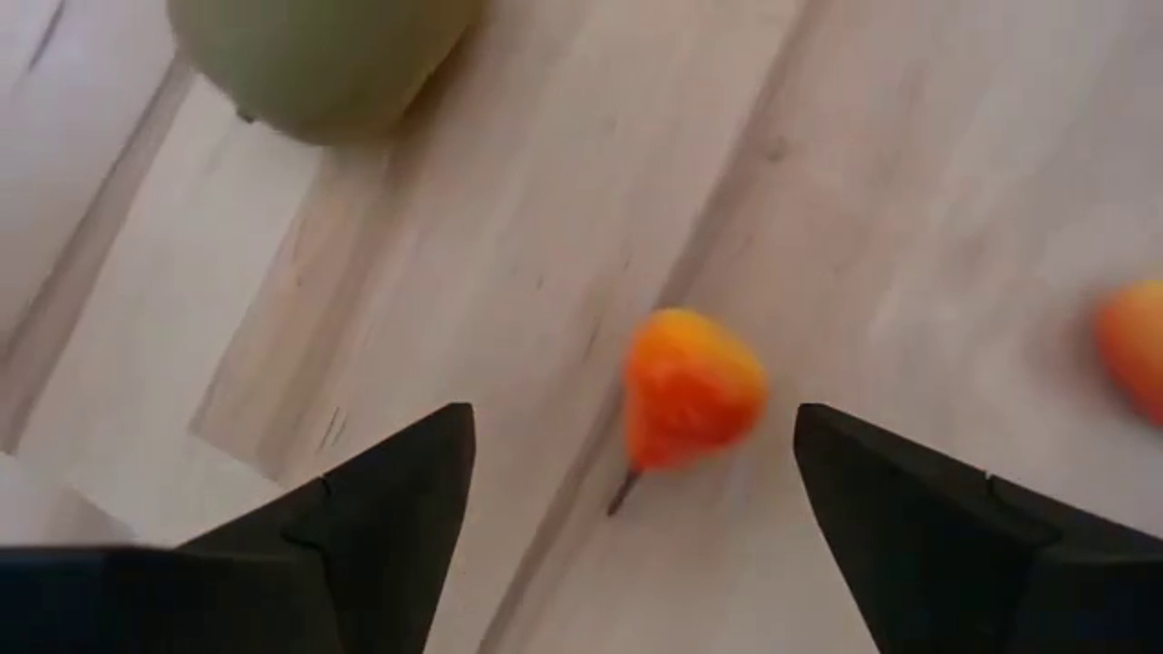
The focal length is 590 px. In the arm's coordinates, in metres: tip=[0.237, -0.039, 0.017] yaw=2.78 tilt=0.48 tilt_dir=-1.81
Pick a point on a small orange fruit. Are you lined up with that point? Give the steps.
Small orange fruit: at (687, 386)
Going straight down, the gripper lands at: (640, 433)
Error right in the image ≈ 0.009 m
Error up in the image ≈ 0.009 m
Image right, in the arm's axes = (cos(yaw), sin(yaw)) = (cos(2.78), sin(2.78)) = (-0.935, 0.354)
Image up, in the arm's axes = (-sin(yaw), cos(yaw)) = (-0.354, -0.935)
Move = error right * image right + error up * image up = 0.009 * (-0.935, 0.354) + 0.009 * (-0.354, -0.935) = (-0.012, -0.005) m
Target = tip + move = (0.237, -0.039) + (-0.012, -0.005) = (0.225, -0.044) m
Distance to move = sqrt((-0.012)^2 + (-0.005)^2) = 0.013 m
Lined up (within 0.02 m)? 0.013 < 0.02, so yes
